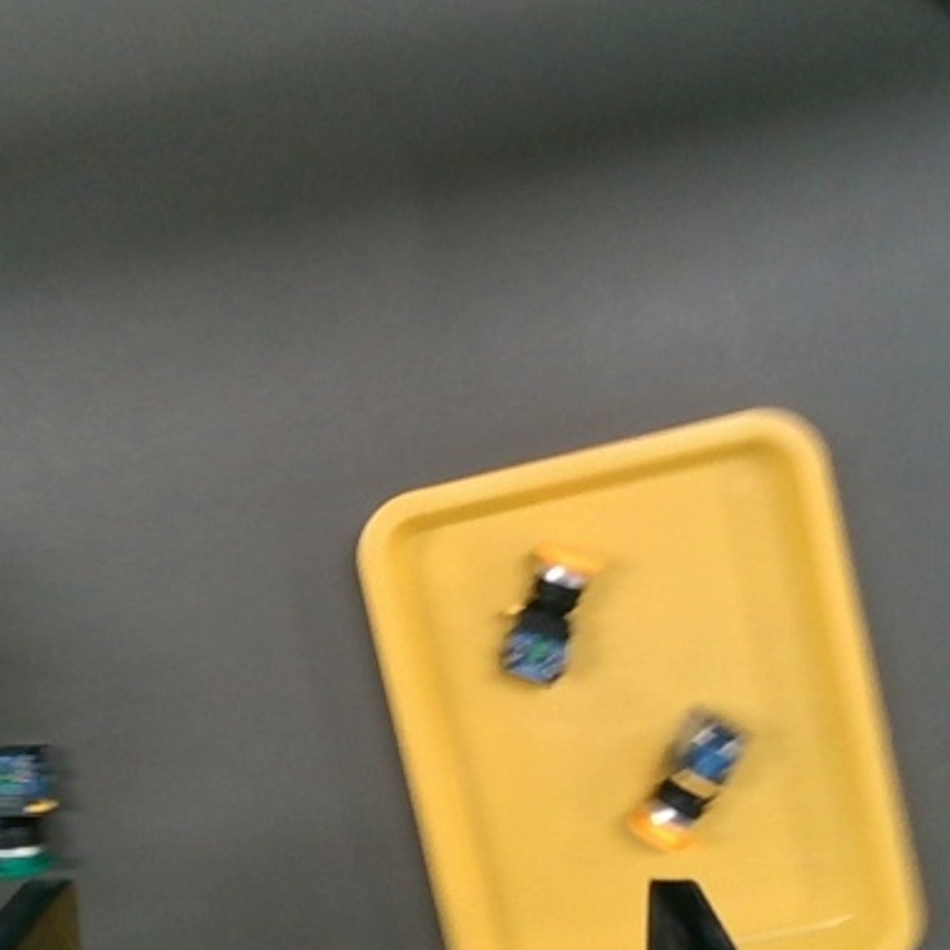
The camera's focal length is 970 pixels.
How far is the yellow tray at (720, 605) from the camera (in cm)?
55.3
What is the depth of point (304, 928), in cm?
60.9
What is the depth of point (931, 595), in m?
0.56
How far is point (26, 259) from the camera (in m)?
0.59
